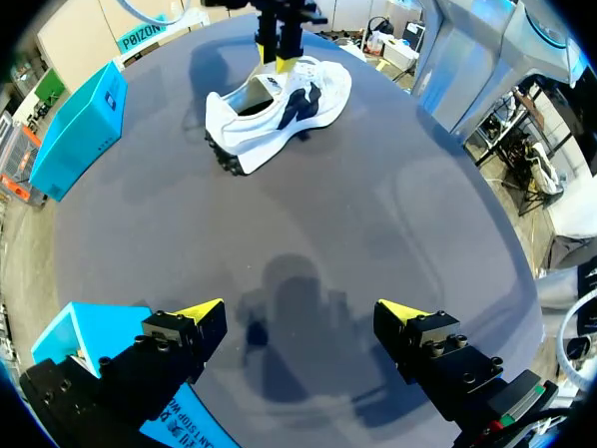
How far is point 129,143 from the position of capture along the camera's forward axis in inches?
13.15

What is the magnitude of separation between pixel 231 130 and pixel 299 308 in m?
0.23

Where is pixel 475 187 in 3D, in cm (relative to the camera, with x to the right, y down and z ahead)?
(34.6, -7.2, 30.0)

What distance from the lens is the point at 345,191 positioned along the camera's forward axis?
0.29m

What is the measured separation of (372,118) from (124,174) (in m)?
0.50

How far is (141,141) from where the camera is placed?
13.11 inches

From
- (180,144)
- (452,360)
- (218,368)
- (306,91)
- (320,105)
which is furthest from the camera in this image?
(180,144)

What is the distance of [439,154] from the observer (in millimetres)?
320

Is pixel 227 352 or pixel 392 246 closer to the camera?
pixel 227 352

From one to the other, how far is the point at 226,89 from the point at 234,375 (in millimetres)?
521

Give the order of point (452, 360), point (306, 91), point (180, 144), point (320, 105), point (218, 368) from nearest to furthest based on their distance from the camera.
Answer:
point (452, 360), point (218, 368), point (306, 91), point (320, 105), point (180, 144)

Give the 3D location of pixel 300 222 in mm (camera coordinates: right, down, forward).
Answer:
(3, -3, 276)

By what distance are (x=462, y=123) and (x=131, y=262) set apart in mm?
1023

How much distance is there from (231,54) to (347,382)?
2.532ft

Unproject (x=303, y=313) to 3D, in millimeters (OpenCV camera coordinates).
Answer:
(6, 108, 239)

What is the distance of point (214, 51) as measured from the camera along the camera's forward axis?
1.494ft

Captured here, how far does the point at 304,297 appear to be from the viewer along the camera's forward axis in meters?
0.24

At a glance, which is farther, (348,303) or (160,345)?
(348,303)

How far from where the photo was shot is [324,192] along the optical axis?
291 mm

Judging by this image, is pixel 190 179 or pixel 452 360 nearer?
pixel 452 360

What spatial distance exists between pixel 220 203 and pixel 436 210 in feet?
1.08

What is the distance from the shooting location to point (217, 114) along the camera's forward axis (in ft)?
0.69

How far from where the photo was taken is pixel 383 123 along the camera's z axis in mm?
339
